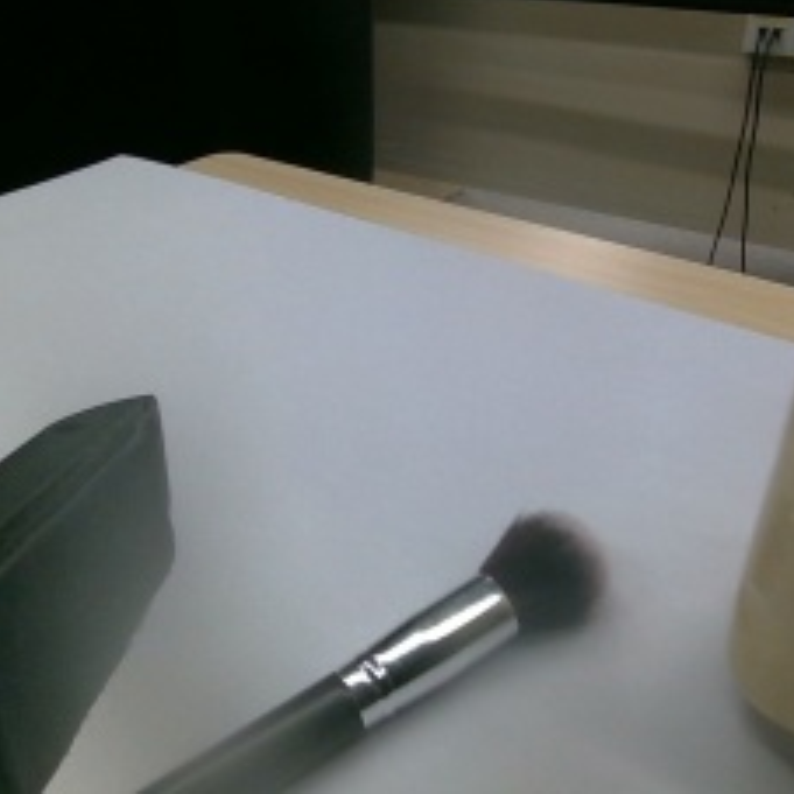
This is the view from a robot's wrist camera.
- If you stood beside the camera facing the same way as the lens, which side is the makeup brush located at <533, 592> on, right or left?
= right
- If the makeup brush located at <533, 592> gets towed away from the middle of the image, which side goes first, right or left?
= right
